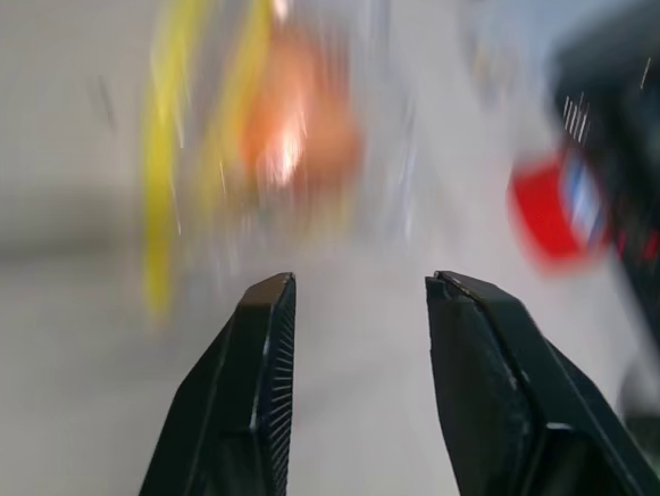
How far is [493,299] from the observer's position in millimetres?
74

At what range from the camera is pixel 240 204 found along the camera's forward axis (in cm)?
19.0

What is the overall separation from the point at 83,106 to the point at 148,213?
4.5 centimetres

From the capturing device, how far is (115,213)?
154 millimetres

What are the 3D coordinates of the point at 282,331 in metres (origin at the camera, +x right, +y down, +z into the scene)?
(-0.008, 0.015, 0.078)

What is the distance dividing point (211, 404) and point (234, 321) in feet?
0.050

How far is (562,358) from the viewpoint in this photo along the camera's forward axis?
0.208 ft

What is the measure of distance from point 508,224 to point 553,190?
0.157ft

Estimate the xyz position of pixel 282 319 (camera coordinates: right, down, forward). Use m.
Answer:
(-0.009, 0.013, 0.080)

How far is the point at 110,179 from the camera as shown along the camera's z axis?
0.156m

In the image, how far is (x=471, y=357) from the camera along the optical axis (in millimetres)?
70

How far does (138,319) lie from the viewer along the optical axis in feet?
0.479

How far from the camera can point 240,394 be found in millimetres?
62

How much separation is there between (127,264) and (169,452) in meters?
0.108

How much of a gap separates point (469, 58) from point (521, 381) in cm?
46.3

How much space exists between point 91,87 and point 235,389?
0.486ft

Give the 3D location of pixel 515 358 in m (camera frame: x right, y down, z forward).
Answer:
(0.026, 0.015, 0.063)

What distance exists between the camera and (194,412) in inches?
2.40
